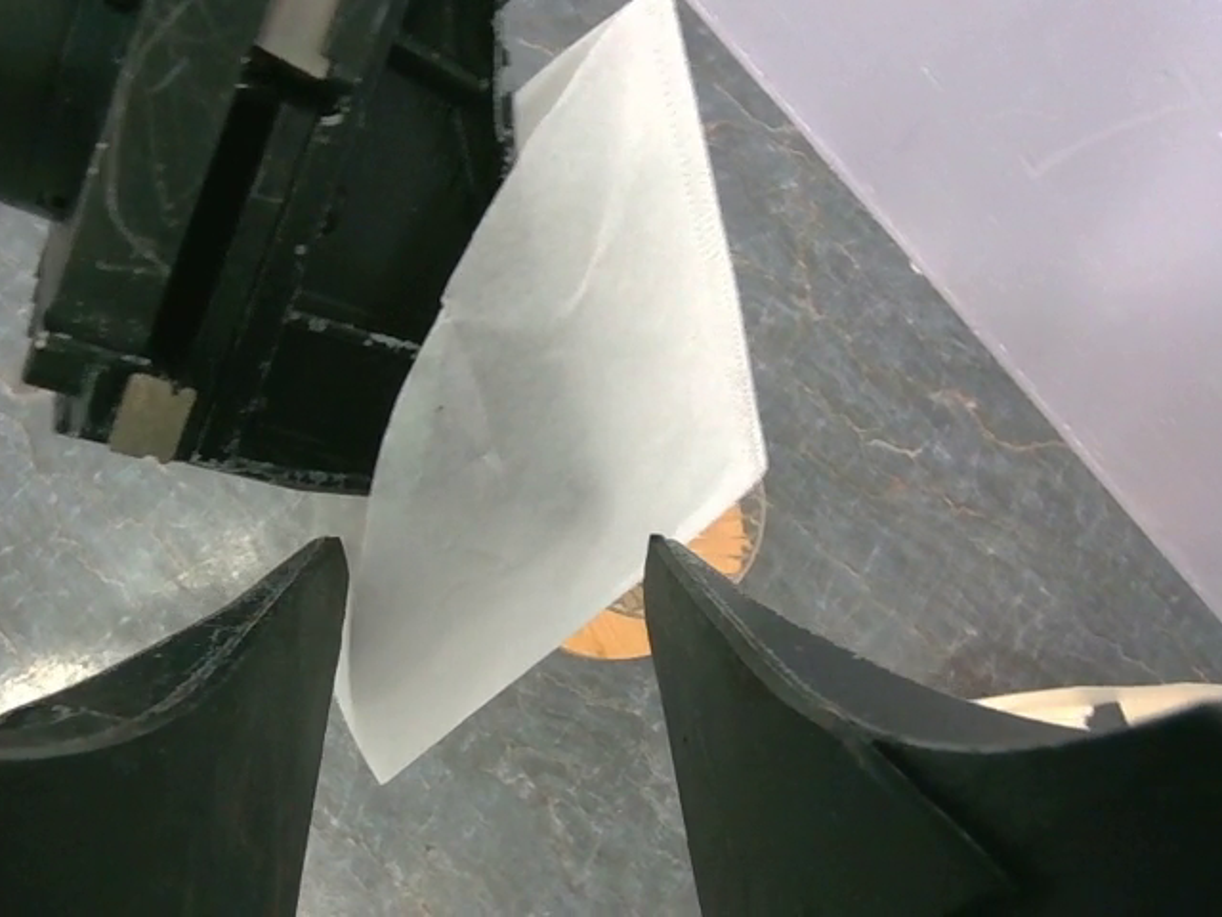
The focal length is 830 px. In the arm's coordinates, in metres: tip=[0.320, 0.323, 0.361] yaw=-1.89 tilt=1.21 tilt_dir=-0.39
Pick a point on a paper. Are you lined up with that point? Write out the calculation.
Paper: pixel (571, 440)
Where the gripper would land if lowered vertically: (491, 560)
Offset right in the picture ≈ 0.014 m
Offset up in the picture ≈ 0.021 m
Picture right, in the arm's axes = (cos(yaw), sin(yaw)) = (cos(-1.89), sin(-1.89)) = (-0.314, -0.949)
Picture up, in the arm's axes = (-sin(yaw), cos(yaw)) = (0.949, -0.314)
Move = offset right × picture right + offset up × picture up = 0.014 × (-0.314, -0.949) + 0.021 × (0.949, -0.314) = (0.016, -0.020) m
Target = tip + move = (0.320, 0.323) + (0.016, -0.020) = (0.336, 0.303) m
Distance to move = √(0.016² + (-0.020)²) = 0.026 m
Lined up (within 0.02 m)? 0.026 ≥ 0.02, so no
